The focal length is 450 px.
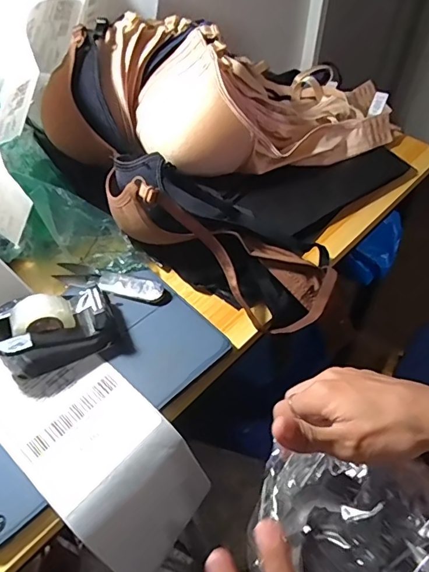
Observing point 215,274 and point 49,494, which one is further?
point 215,274

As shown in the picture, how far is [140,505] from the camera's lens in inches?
14.14

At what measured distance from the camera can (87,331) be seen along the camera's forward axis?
39.1 cm

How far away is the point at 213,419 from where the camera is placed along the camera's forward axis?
0.61 m

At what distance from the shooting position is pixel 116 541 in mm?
349

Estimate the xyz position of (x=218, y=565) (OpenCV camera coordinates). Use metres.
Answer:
(0.002, 0.145, 0.234)

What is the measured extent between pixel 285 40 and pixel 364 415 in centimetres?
83.0

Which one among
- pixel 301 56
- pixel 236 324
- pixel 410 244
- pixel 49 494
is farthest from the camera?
pixel 410 244

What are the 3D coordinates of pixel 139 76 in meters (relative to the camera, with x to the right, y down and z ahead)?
(-0.087, -0.240, 0.519)

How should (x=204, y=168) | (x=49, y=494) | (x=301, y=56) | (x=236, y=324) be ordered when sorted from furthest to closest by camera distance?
1. (x=301, y=56)
2. (x=204, y=168)
3. (x=236, y=324)
4. (x=49, y=494)

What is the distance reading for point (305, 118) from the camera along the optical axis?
1.863 feet

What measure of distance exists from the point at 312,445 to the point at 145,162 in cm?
27.4

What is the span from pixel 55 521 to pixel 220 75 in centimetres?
42.5

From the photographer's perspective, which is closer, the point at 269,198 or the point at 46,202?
the point at 46,202

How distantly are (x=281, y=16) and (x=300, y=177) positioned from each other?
500mm

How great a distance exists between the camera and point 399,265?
1.24 m

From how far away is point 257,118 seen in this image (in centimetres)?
50.8

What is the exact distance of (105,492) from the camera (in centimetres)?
34.5

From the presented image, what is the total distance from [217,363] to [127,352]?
0.08 m

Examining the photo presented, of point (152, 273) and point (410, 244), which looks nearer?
point (152, 273)

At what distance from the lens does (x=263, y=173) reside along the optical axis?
539mm

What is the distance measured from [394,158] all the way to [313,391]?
391 millimetres

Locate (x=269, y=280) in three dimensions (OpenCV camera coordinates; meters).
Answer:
(0.056, -0.006, 0.458)
